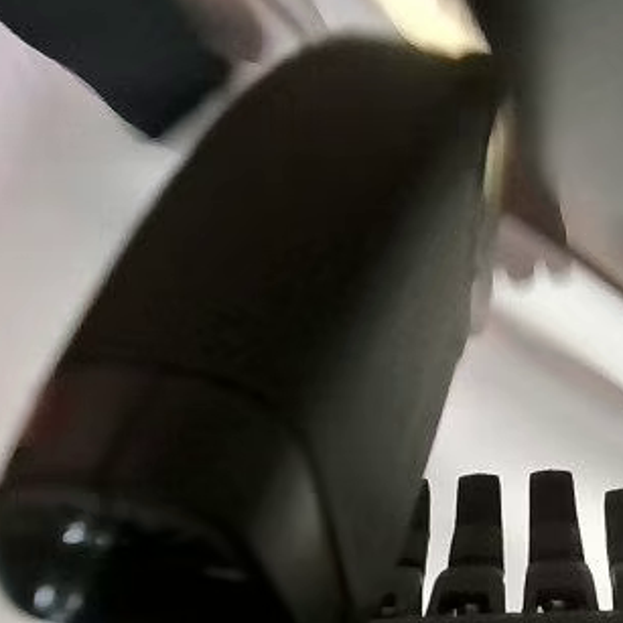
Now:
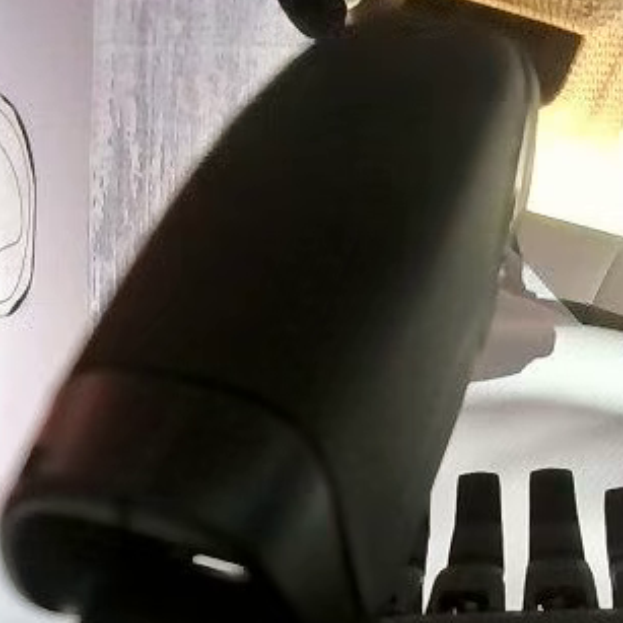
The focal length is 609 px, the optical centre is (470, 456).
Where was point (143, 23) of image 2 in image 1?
out of view
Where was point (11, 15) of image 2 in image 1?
out of view
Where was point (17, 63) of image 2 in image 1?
out of view
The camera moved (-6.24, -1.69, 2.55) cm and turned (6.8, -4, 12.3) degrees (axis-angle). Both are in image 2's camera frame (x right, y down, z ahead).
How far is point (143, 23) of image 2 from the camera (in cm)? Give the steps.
Match in image 1: out of view, so can't triangulate
Depth by eye ≈ 122.1 cm
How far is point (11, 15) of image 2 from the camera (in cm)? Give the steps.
Match in image 1: out of view, so can't triangulate
Depth by eye ≈ 145.6 cm
